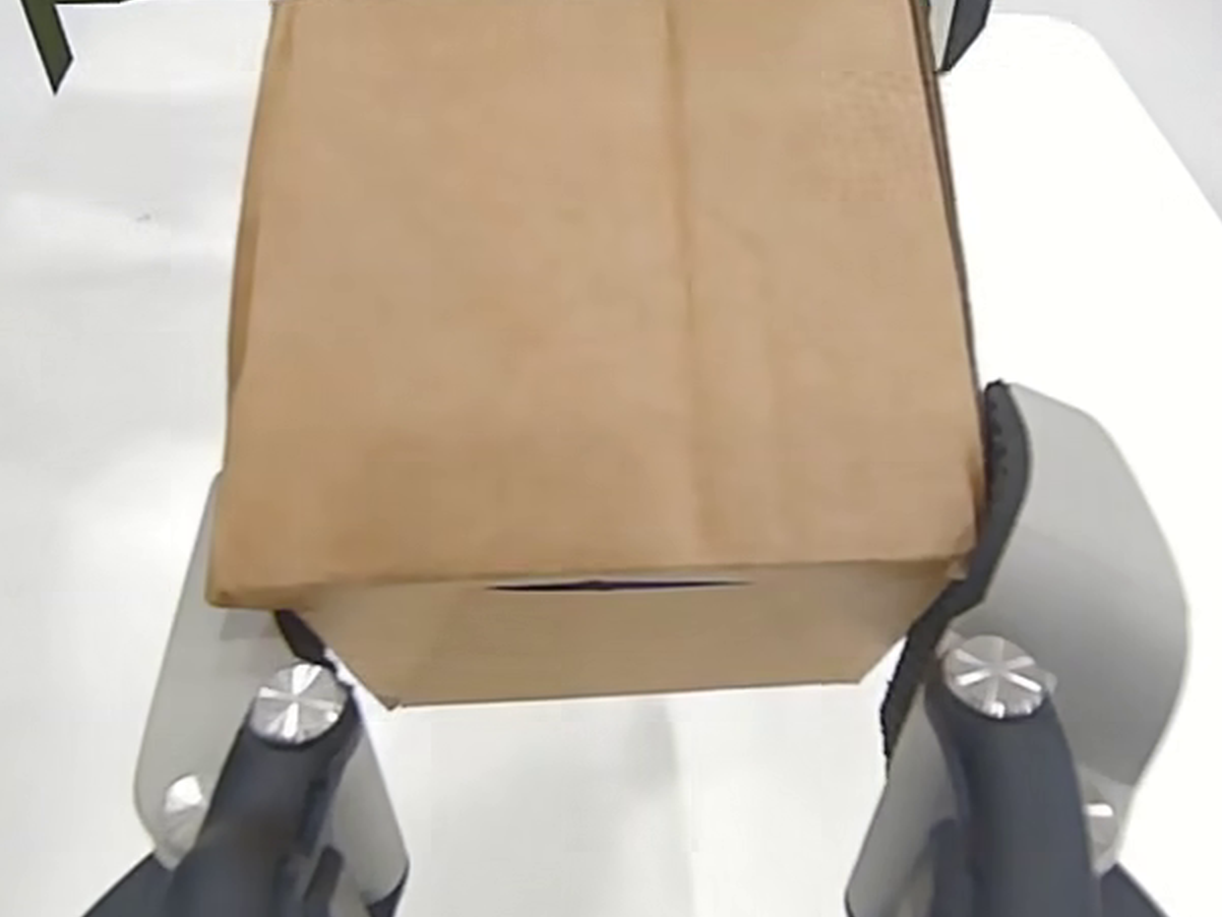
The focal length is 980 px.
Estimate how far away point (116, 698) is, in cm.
30.5
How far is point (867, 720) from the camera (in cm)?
31.6
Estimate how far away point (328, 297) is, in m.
0.099
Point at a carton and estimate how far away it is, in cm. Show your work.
Pixel: (600, 316)
Edges: (240, 227), (948, 187)
Span in pixels = sqrt((948 - 240)^2 + (227 - 187)^2) = 709 px
True span: about 7.5 cm
Distance = focal length * true span / span in pixels = 980 * 7.5 / 709 = 10.4 cm
